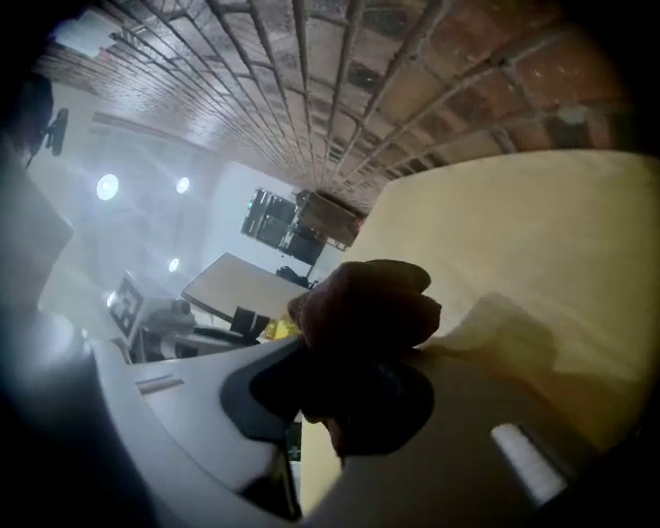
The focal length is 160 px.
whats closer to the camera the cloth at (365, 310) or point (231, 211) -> cloth at (365, 310)
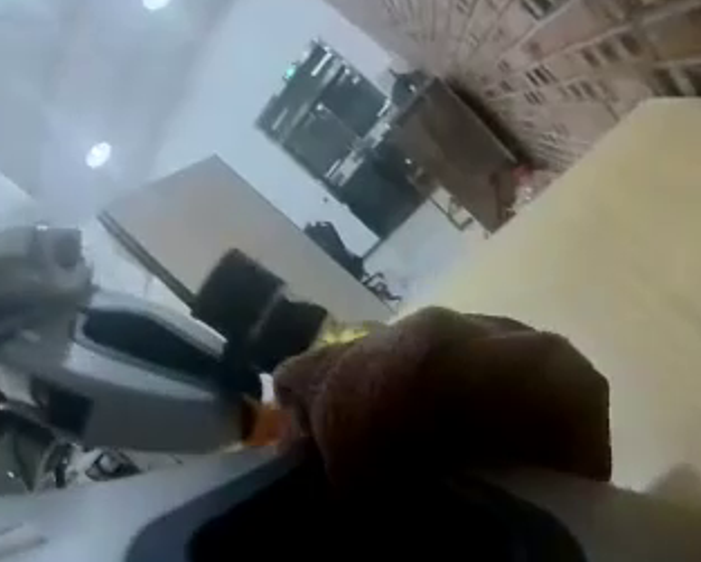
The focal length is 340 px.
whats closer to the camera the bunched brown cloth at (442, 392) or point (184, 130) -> bunched brown cloth at (442, 392)
